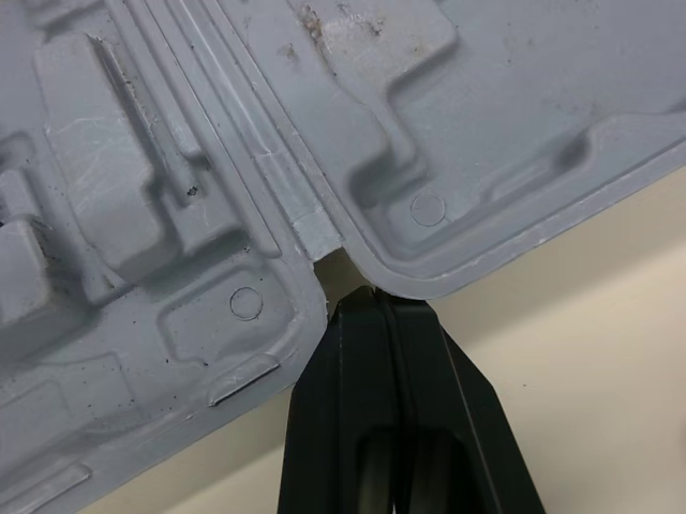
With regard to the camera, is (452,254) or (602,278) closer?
(452,254)

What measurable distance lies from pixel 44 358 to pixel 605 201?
0.434ft

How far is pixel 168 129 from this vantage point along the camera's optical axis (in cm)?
10.2

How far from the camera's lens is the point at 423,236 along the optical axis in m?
0.09

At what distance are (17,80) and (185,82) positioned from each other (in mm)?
55

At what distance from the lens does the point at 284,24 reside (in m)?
0.10

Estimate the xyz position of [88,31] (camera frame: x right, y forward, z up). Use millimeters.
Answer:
(-71, 116, 65)

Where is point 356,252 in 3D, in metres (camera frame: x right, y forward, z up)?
(0.003, 0.087, 0.002)

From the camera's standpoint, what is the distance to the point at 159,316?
0.339 feet

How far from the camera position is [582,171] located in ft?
0.27

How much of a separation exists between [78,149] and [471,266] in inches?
3.70

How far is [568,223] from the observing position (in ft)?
0.26

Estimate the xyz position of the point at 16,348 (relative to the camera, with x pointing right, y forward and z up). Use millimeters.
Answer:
(-78, 99, -21)

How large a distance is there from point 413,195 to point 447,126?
20 millimetres

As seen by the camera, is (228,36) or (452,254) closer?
(452,254)

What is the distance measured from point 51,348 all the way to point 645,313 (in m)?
0.15

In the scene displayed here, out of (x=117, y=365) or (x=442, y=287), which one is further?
(x=117, y=365)

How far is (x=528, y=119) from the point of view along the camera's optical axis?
0.10m

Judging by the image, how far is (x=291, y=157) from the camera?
0.10m

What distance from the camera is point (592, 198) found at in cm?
7.9

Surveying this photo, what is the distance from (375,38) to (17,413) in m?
0.13
